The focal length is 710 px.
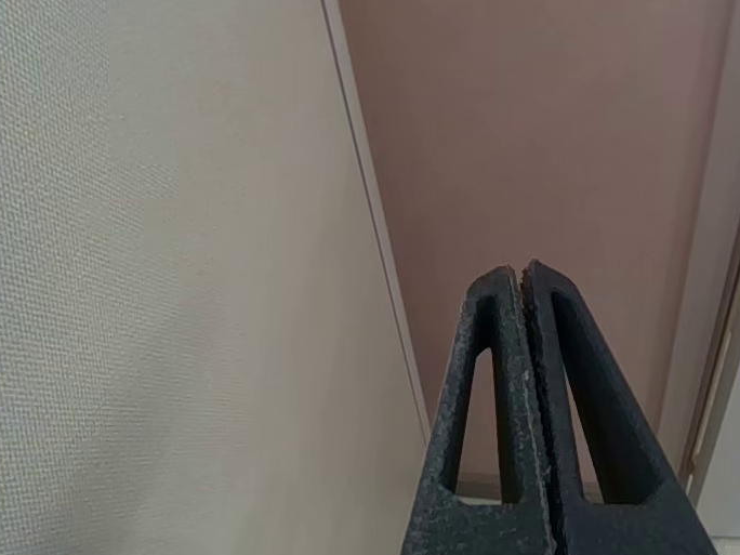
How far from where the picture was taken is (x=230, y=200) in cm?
31.7

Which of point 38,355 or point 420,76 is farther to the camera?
point 420,76

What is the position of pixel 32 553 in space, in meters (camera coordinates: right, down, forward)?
(-0.096, 0.079, 0.206)

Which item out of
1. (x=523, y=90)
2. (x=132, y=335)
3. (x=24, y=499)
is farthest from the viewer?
(x=523, y=90)

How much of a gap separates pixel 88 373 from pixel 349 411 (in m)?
0.240

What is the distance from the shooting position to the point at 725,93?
47.0 centimetres

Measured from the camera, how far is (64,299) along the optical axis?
0.223 m

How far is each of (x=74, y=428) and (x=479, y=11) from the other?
0.386 meters

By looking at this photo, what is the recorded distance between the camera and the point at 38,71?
21.6cm

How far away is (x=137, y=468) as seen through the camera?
0.253 metres

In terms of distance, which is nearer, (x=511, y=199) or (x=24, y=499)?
(x=24, y=499)

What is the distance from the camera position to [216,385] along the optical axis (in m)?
0.304

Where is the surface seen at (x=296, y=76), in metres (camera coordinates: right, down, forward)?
(-0.038, -0.107, 0.387)

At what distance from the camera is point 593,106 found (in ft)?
1.664

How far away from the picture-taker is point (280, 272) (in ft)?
1.198

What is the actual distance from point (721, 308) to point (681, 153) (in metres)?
0.163

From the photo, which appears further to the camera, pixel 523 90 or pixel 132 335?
pixel 523 90

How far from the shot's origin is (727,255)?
0.548 meters

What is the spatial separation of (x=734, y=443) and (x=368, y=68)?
0.467m

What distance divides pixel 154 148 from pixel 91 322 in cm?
7.0

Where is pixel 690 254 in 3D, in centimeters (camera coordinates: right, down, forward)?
(27.0, -2.0, 56.3)

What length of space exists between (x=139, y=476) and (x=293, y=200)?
174 millimetres

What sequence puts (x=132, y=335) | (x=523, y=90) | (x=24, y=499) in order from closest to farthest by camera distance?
(x=24, y=499) → (x=132, y=335) → (x=523, y=90)
